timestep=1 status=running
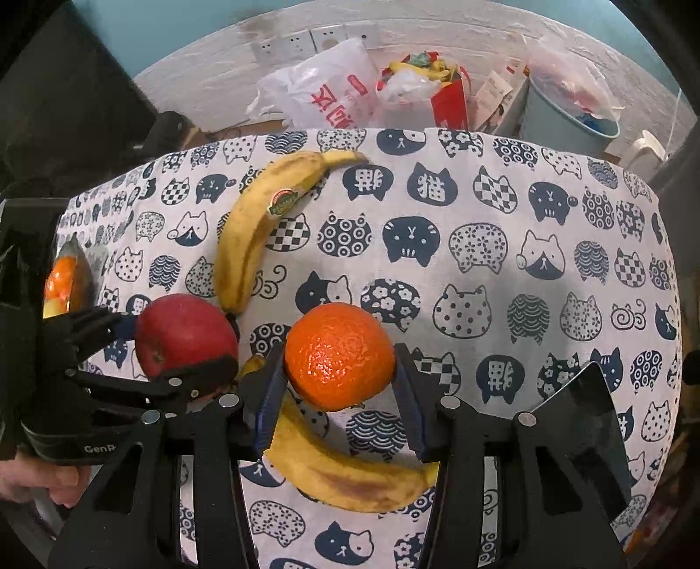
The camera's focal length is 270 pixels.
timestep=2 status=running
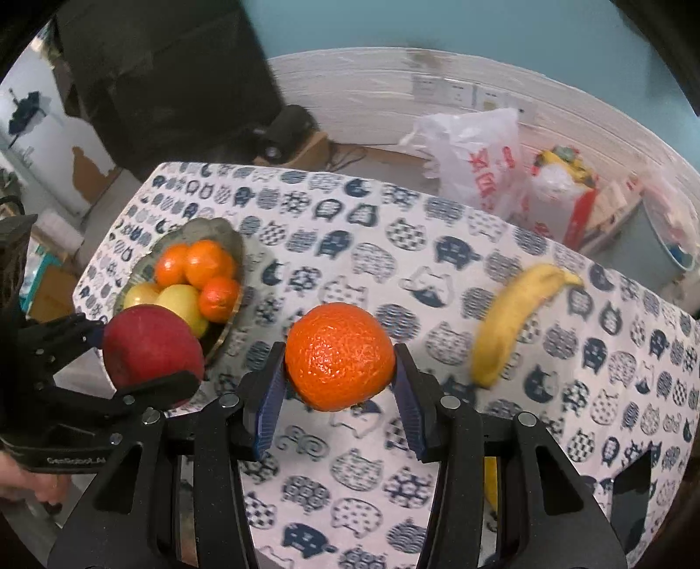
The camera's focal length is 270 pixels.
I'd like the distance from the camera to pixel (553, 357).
19.2 centimetres
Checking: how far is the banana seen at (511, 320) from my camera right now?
19.1 centimetres
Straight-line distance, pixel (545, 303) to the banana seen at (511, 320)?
6.5 centimetres
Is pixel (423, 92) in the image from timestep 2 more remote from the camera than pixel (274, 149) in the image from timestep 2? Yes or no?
no
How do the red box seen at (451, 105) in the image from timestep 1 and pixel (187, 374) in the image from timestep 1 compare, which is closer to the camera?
pixel (187, 374) in the image from timestep 1
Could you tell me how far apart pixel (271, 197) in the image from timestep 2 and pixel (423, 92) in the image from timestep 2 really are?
57.7 centimetres
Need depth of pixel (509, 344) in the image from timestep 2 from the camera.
18.7 centimetres
